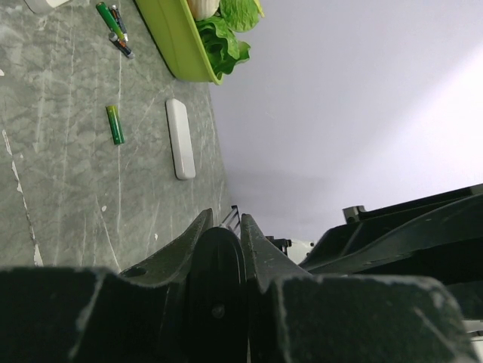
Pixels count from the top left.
* **est. length of the white cover located at column 179, row 138:** 13.4 cm
* **camera-to-green battery located at column 115, row 125 distance:** 33.1 cm
